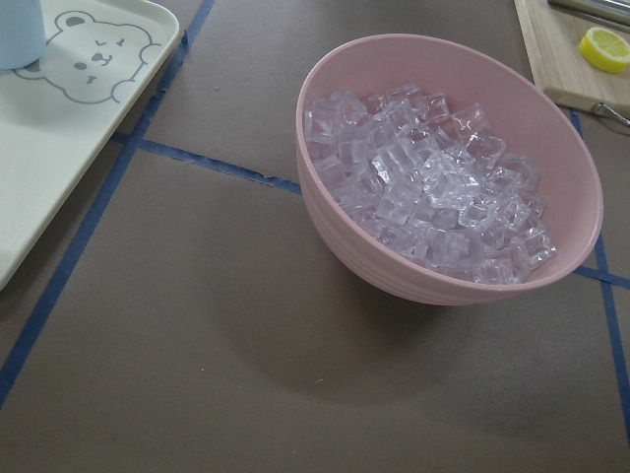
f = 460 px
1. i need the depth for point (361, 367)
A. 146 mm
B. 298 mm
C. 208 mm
B. 298 mm
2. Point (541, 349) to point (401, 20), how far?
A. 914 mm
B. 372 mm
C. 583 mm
B. 372 mm
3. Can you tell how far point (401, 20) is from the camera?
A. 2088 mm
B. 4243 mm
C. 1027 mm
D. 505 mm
D. 505 mm
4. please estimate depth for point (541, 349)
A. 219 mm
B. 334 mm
B. 334 mm
